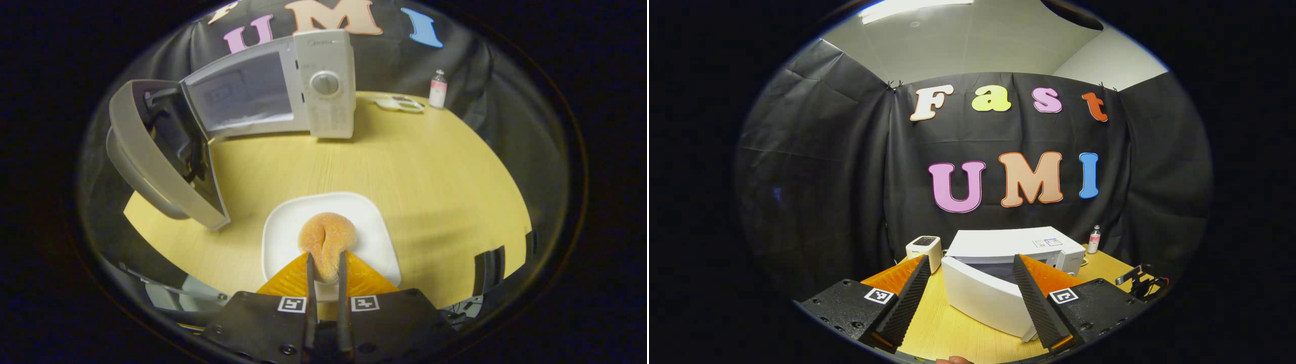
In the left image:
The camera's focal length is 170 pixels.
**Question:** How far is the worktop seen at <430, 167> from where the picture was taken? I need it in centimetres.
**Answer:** Looking through the camera, the worktop seen at <430, 167> is about 24.0 cm away.

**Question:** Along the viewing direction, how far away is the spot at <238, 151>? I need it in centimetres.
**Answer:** The distance from the camera to the spot at <238, 151> comes out to 32.9 cm.

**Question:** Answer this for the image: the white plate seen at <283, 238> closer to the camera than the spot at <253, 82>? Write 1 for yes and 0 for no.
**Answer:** 1

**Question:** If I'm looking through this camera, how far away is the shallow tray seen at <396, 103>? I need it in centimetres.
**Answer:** Seen from the camera, the shallow tray seen at <396, 103> lies at a depth of 42.5 cm.

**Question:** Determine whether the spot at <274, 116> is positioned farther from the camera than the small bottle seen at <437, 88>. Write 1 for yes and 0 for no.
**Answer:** 0

